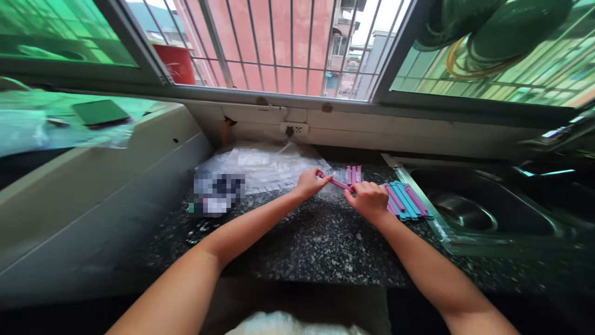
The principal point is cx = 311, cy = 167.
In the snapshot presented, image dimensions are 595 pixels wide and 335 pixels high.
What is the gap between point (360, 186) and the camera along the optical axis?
1.136 feet

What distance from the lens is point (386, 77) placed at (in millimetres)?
495

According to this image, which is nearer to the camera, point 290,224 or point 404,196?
point 290,224

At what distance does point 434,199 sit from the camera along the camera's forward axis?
25.04 inches

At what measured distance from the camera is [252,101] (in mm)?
530

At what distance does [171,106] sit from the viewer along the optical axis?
1.413ft

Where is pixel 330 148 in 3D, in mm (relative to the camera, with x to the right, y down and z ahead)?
(91, -121, 687)

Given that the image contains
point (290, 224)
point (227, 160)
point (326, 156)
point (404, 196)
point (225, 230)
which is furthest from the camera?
point (326, 156)

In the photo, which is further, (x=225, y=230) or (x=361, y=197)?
(x=361, y=197)

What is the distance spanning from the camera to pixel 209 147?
0.561 metres

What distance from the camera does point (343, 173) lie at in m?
0.523

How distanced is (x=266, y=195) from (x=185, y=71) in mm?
1174

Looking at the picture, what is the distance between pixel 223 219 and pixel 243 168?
212 millimetres

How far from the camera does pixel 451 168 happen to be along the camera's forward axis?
0.620 meters

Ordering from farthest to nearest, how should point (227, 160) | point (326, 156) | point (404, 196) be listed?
1. point (326, 156)
2. point (227, 160)
3. point (404, 196)

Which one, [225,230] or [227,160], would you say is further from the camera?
[227,160]

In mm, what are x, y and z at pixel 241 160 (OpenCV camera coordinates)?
(-240, -32, 506)

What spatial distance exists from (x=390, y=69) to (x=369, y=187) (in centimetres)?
52.1

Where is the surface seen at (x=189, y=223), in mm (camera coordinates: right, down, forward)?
(-283, 173, 340)

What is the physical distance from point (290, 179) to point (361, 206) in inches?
9.71

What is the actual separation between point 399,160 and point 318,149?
1.166 ft

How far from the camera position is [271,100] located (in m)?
0.526

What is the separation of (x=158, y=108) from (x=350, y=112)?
23.59 inches
